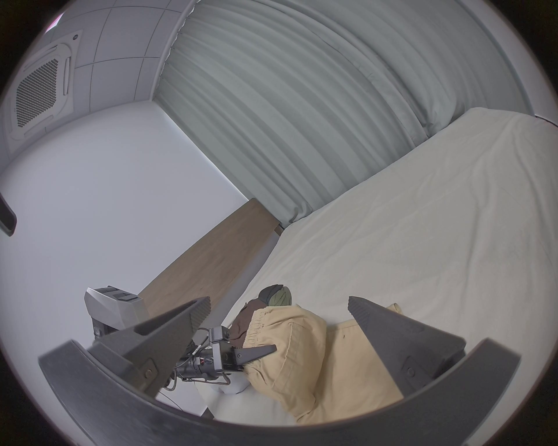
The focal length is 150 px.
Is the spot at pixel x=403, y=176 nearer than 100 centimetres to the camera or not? yep
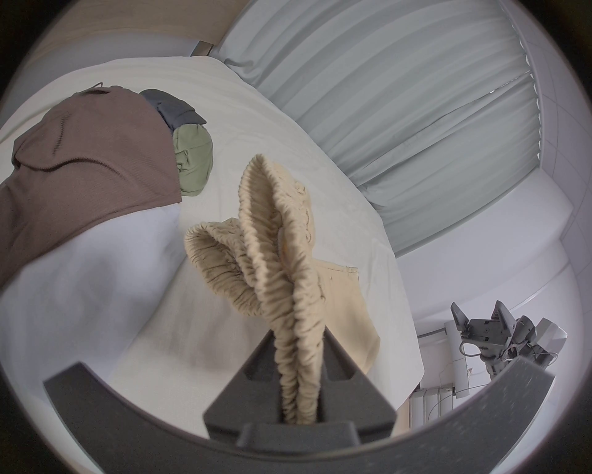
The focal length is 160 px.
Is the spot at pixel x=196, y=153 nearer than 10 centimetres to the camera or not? nope
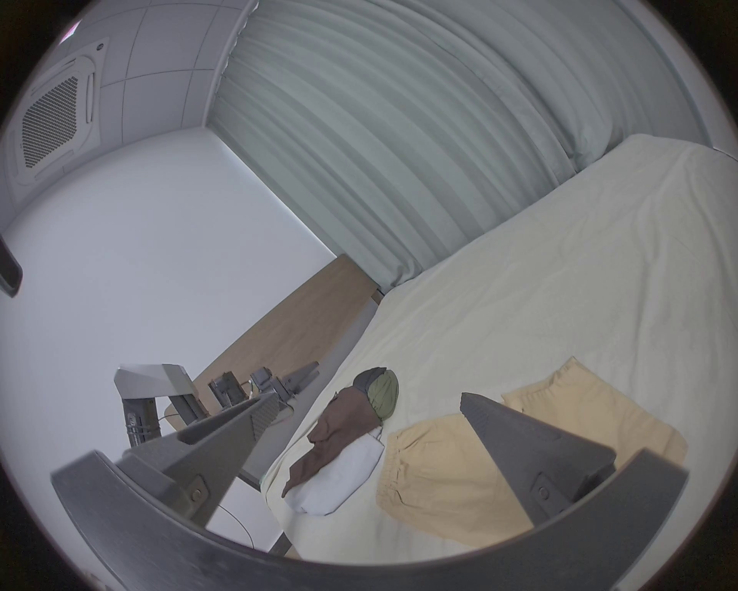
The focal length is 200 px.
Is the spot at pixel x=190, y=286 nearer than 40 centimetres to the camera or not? nope
